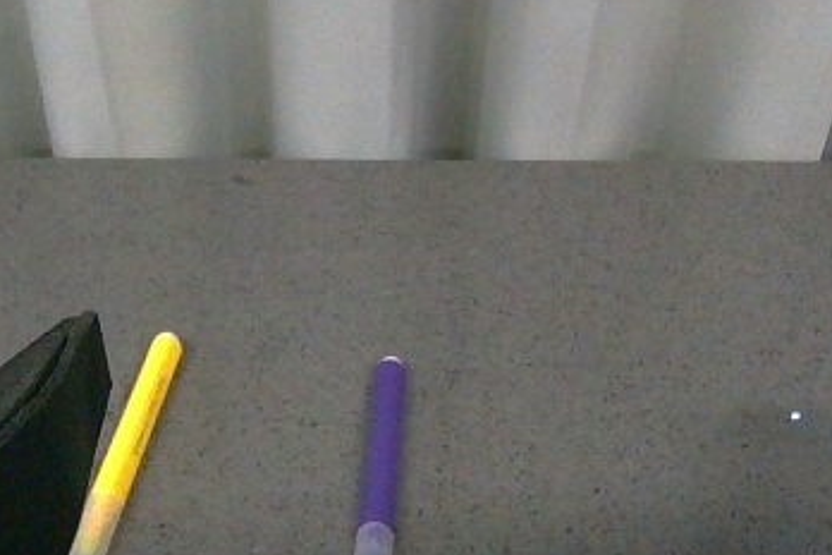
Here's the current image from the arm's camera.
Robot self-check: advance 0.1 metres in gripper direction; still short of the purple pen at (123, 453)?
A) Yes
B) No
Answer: A
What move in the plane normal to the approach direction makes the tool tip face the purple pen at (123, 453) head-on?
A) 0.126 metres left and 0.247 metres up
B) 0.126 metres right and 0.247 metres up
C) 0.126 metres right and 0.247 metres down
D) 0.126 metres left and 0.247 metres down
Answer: D
